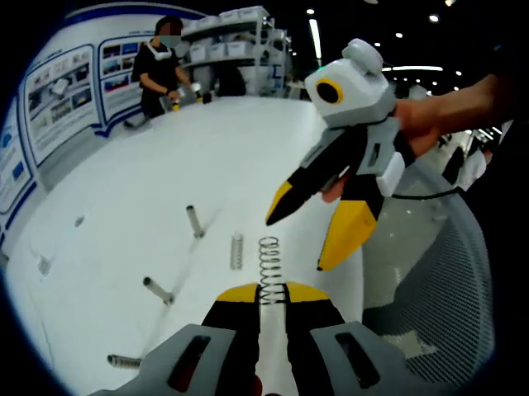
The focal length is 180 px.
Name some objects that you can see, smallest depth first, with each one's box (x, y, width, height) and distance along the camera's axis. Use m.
1. metal cylindrical pin: [143, 277, 31, 28], 0.163 m
2. metal cylindrical pin: [186, 205, 19, 33], 0.249 m

